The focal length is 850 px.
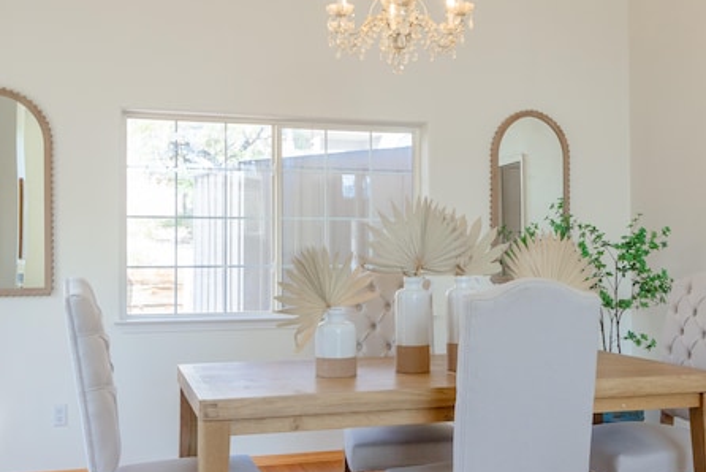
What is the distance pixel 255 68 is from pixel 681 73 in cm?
242

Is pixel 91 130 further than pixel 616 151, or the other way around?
pixel 616 151

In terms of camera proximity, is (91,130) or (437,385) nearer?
(437,385)

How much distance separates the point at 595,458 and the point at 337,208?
2.32 meters

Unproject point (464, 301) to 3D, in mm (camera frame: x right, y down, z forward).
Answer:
(297, 174, 2259)

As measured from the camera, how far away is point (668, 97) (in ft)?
16.3

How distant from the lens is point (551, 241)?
2.93 meters

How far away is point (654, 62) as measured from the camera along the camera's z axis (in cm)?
507

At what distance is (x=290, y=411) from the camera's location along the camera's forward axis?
239 centimetres

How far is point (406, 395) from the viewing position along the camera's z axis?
2.47 metres

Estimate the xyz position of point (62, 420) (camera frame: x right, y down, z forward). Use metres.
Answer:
(-1.46, 0.93, 4.34)

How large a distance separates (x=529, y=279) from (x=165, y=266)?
9.03ft

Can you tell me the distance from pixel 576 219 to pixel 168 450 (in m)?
2.72

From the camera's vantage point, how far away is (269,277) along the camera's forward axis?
476 centimetres

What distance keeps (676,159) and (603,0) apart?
1125 millimetres

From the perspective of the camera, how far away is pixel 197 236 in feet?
15.3

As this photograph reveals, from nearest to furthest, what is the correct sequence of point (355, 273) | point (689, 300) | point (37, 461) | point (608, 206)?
point (355, 273) < point (689, 300) < point (37, 461) < point (608, 206)

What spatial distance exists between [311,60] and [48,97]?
4.53ft

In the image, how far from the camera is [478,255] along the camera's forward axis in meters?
2.85

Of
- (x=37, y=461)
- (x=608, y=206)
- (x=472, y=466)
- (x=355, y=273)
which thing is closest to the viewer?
(x=472, y=466)

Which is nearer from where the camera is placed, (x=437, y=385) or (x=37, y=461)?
(x=437, y=385)

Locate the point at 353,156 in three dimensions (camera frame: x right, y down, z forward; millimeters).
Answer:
(5, -460, 4916)

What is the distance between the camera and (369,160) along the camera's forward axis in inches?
195
